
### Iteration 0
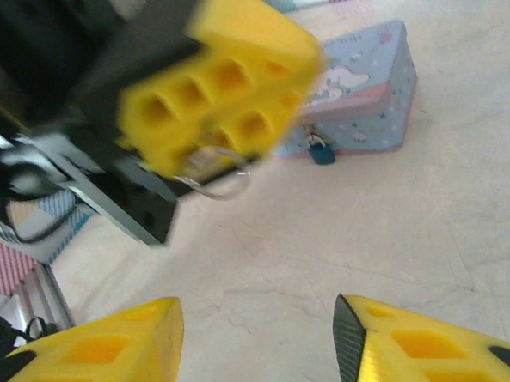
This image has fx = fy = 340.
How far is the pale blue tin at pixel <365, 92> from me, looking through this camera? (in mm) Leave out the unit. 322

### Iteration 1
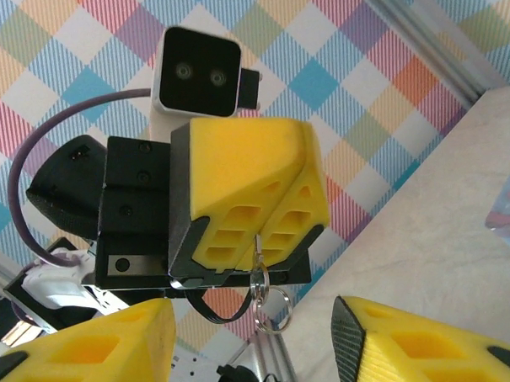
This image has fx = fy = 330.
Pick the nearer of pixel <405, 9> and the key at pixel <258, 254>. key at pixel <258, 254>

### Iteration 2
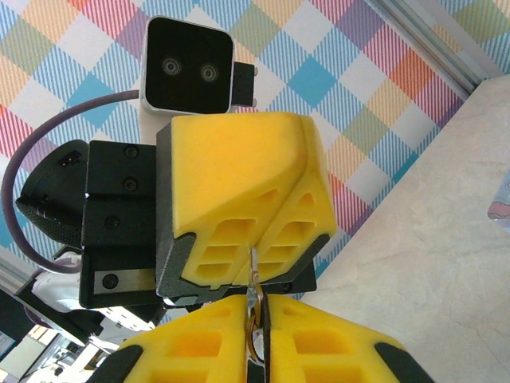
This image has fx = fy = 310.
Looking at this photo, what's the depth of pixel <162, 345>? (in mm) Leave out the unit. 65
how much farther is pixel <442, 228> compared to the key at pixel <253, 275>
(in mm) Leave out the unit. 417
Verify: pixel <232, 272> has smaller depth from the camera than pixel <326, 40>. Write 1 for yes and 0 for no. 1
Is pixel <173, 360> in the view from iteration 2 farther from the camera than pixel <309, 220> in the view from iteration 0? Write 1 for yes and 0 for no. 0
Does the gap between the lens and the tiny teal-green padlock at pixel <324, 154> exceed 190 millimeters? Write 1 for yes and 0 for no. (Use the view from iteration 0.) 1

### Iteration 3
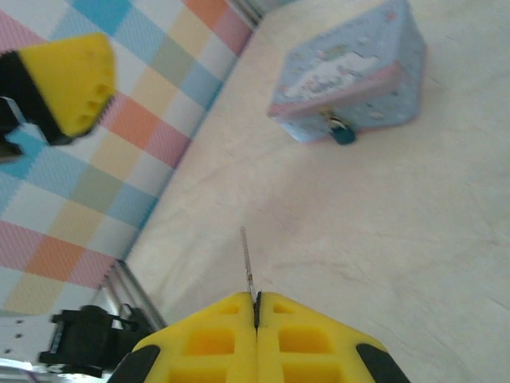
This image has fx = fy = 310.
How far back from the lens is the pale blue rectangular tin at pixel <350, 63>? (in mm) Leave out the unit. 357
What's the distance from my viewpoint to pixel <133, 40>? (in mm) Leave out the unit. 693
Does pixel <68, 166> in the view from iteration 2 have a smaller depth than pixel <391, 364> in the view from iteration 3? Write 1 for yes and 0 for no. 0
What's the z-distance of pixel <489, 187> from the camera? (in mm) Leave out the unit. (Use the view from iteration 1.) 530
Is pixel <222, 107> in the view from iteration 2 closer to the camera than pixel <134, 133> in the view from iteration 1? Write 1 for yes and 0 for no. 1
